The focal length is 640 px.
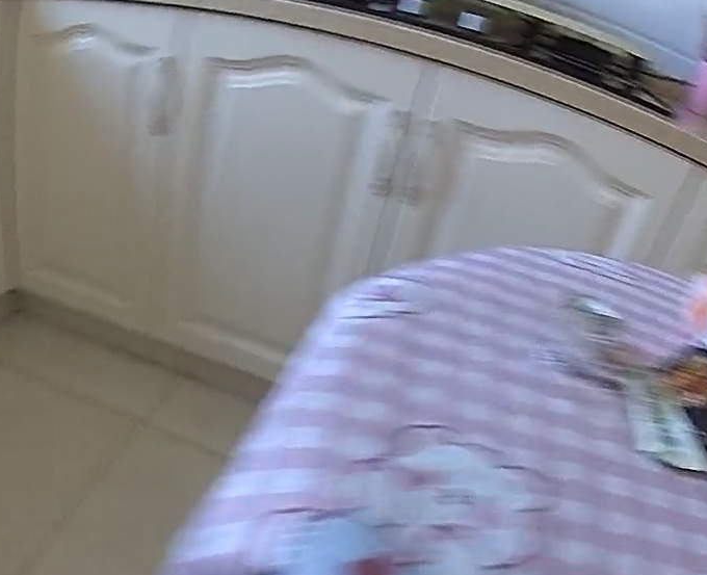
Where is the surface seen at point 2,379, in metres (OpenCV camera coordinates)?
(-0.747, 0.157, 1.216)

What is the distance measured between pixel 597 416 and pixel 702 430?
6.6 centimetres

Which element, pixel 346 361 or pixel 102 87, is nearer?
pixel 346 361

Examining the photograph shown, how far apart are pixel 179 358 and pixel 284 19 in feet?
2.386

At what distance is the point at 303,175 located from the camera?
3.432ft

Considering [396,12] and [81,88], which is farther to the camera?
[81,88]

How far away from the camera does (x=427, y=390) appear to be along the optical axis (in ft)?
1.002

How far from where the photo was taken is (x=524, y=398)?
317 mm

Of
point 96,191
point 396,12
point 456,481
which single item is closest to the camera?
point 456,481

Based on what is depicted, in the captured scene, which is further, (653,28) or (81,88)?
(653,28)

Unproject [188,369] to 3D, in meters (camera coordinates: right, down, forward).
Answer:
(-0.349, 0.165, 1.324)

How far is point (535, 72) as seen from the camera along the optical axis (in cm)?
85.6

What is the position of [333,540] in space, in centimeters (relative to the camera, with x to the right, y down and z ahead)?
(-0.8, 8.9, 21.7)

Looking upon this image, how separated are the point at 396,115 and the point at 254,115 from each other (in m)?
0.235

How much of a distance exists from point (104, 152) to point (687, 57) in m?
1.226

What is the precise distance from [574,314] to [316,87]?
68.1 centimetres

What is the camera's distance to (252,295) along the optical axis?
46.72 inches

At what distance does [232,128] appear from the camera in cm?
104.5

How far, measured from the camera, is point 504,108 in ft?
2.945

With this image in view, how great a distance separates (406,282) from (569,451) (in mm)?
149

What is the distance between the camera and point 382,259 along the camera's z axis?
107.0cm

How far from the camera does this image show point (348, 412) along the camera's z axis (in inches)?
10.96

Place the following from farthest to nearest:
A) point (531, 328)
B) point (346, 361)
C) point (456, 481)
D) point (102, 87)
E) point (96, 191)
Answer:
1. point (96, 191)
2. point (102, 87)
3. point (531, 328)
4. point (346, 361)
5. point (456, 481)
